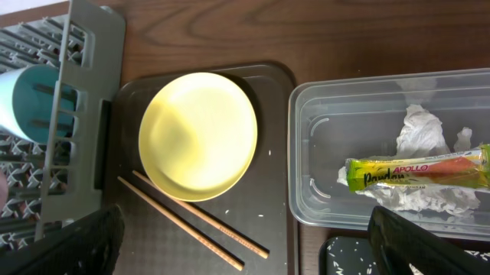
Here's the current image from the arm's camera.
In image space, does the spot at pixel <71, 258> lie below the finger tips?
yes
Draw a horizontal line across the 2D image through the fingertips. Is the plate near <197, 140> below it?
no
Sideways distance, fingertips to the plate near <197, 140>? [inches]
left: 2.7 in
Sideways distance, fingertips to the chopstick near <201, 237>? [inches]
left: 2.3 in
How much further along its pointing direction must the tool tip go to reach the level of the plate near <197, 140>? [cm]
about 26.4 cm
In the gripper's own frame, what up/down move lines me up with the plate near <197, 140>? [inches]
down: 3.5 in
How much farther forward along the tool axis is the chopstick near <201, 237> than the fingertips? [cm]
about 18.4 cm
